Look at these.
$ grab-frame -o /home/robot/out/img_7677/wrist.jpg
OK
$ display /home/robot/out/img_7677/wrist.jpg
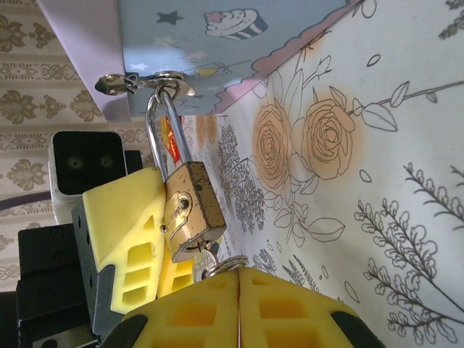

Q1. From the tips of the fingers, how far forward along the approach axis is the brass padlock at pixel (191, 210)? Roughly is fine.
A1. The brass padlock at pixel (191, 210) is 0.01 metres ahead.

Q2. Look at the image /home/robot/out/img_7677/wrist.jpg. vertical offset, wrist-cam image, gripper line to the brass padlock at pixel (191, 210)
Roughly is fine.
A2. Estimate: 0.02 metres up.

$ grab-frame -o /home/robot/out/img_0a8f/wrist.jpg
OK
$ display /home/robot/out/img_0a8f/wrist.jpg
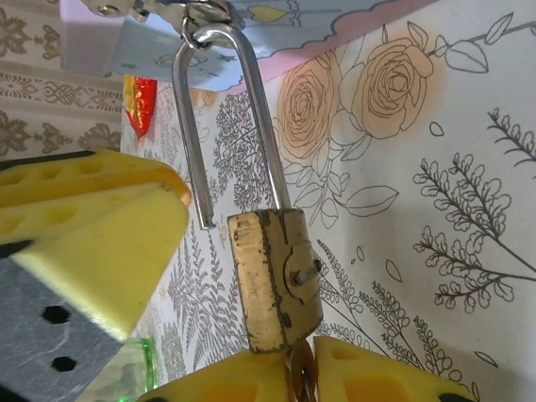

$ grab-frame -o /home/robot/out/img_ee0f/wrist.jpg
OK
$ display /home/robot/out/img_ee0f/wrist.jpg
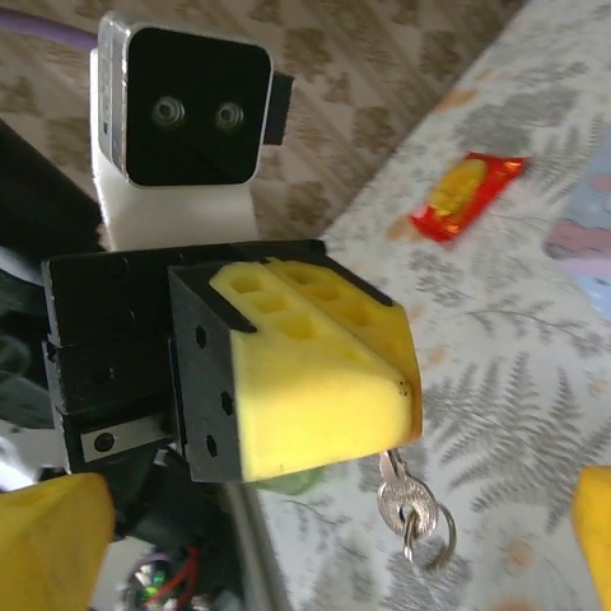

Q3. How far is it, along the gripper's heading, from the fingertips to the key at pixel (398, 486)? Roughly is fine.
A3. 0.01 metres along the approach axis.

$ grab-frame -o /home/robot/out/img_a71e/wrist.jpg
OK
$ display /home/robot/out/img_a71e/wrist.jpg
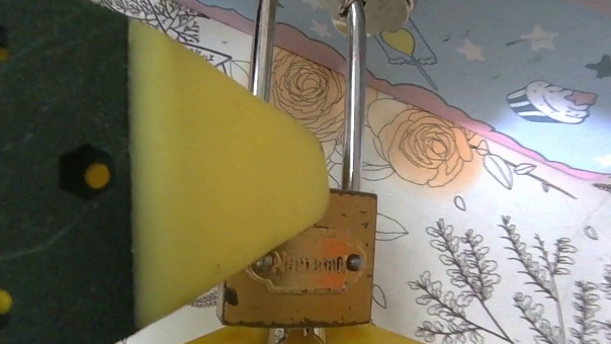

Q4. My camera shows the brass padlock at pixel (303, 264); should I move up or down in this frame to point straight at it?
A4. Go up.

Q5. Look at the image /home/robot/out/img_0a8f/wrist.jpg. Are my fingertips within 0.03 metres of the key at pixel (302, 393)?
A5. yes

